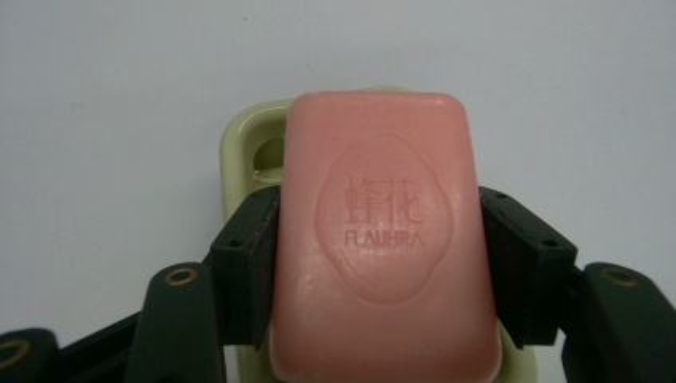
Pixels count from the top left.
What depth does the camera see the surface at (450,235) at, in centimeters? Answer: 8.1 cm
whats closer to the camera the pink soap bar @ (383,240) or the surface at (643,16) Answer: the pink soap bar @ (383,240)
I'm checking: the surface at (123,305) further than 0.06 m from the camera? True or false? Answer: true
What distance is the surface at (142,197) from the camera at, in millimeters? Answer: 152 mm
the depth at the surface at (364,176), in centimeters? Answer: 8.4 cm
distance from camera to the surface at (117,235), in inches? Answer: 5.7 in
